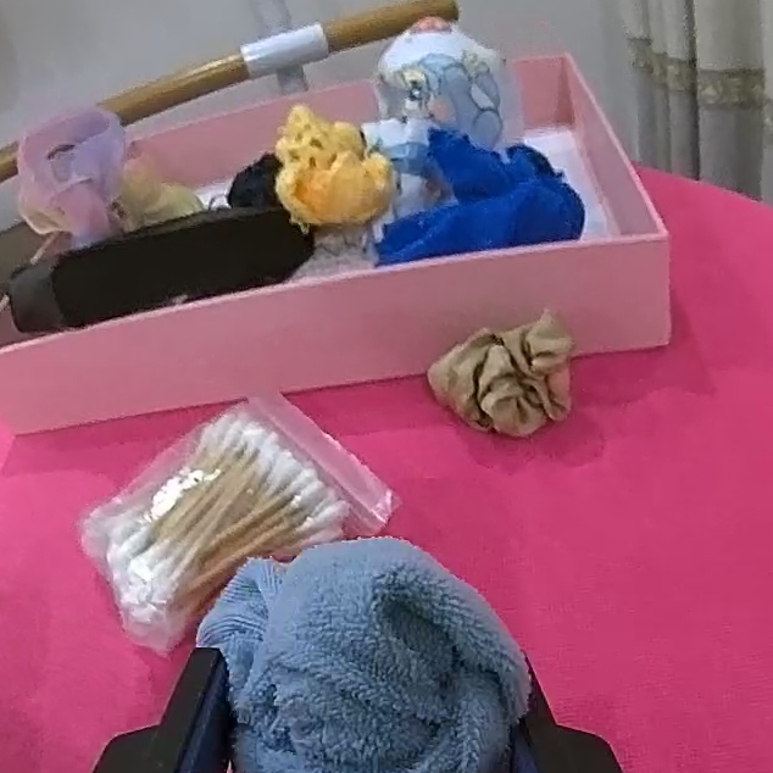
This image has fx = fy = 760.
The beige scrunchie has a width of 1.7 inches.
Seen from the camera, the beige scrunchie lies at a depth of 9.3 inches.
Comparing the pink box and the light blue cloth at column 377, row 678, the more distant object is the pink box.
